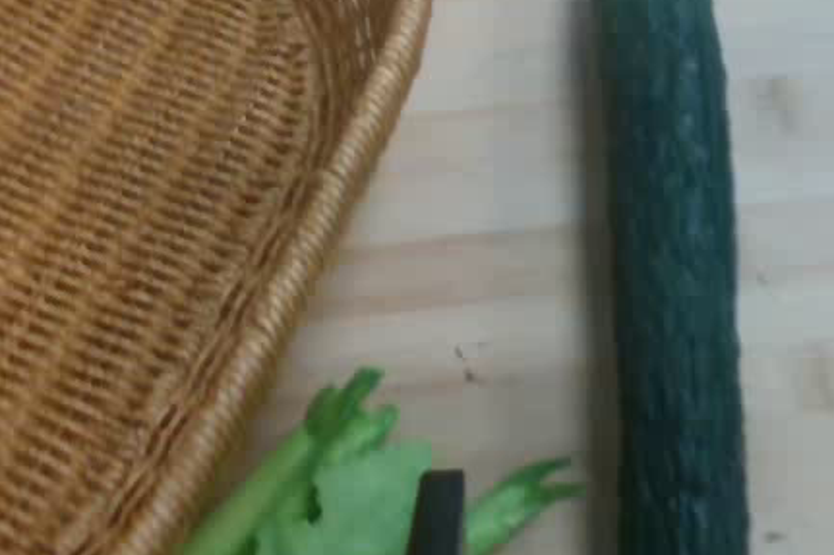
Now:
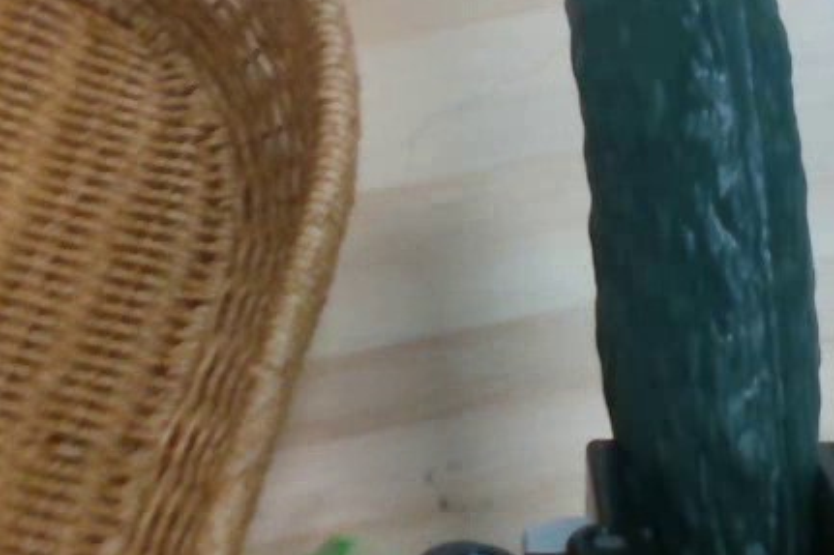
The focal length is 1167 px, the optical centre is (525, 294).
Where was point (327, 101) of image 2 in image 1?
out of view
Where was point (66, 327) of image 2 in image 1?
[152, 196]
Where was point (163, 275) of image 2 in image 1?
[242, 160]
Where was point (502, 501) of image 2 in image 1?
[521, 375]
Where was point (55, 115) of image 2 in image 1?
[167, 27]
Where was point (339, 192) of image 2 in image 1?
[408, 48]
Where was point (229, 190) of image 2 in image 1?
[309, 97]
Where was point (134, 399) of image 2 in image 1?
[204, 258]
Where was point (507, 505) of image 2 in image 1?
[526, 378]
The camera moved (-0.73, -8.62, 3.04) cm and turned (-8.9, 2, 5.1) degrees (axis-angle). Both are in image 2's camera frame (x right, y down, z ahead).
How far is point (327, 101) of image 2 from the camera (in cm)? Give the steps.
In image 1: out of view, so can't triangulate
Estimated depth ≈ 27.1 cm
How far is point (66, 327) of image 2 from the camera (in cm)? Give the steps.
In image 1: (152, 196)
Lens distortion: small
With the camera's turn undone = (152, 196) rotated by (8.9, -2, -5.1) degrees = (81, 44)
Parallax in y = 44 - 327 = -283 px
Pixels from centre = 44 - 294 = -250 px
Depth = (focal length × move down - pixels from centre × move ahead) / parallax = (1167 × (-8.62) - (-250) × 3.04) / (-283) = (-10059.54 - (-760)) / (-283) = -9299.54 / (-283) = 32.9 cm
